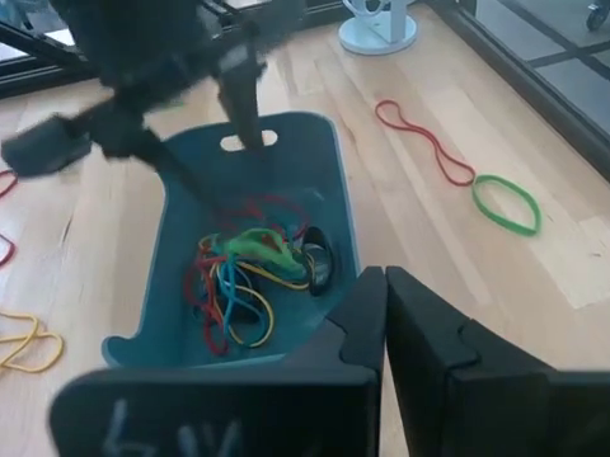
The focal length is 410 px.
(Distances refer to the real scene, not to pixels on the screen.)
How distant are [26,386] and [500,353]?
1.137 feet

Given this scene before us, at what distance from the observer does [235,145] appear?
0.360m

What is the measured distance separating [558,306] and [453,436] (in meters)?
0.265

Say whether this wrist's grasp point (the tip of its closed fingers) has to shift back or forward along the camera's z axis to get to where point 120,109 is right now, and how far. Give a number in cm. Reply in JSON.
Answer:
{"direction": "forward", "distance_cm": 12.3}

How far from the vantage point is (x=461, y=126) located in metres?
0.412

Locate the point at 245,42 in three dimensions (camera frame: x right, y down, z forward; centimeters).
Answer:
(-3.4, -10.8, 24.2)

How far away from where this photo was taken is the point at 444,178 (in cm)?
36.9

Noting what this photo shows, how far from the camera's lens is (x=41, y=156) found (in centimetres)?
21.7

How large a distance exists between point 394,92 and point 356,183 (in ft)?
0.501

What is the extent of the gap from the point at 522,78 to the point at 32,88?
2.068 feet

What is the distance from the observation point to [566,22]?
82.26 inches

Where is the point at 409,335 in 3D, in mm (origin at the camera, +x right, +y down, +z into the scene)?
(21, 21, 80)

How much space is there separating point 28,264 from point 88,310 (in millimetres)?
91

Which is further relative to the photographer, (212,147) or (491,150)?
(491,150)

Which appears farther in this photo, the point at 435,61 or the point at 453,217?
the point at 435,61

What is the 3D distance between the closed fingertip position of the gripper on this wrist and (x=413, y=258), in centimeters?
22.3

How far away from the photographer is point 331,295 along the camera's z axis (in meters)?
0.306

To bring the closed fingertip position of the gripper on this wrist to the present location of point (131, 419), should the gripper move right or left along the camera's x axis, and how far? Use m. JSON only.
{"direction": "left", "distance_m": 0.035}

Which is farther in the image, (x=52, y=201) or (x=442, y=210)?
(x=52, y=201)

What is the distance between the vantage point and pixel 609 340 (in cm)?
25.2

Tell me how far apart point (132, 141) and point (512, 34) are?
7.968 ft

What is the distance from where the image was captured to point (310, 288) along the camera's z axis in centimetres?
30.9

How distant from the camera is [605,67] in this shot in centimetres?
180.2

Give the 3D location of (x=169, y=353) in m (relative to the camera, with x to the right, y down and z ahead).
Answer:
(-0.088, 0.082, 0.279)

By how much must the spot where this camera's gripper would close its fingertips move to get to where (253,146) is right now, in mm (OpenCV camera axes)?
(-55, -74, 176)

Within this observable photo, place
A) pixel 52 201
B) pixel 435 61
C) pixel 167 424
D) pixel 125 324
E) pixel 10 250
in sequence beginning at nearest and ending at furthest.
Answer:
pixel 167 424 → pixel 125 324 → pixel 10 250 → pixel 52 201 → pixel 435 61

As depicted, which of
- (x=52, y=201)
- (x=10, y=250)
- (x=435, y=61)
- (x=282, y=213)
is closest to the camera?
(x=282, y=213)
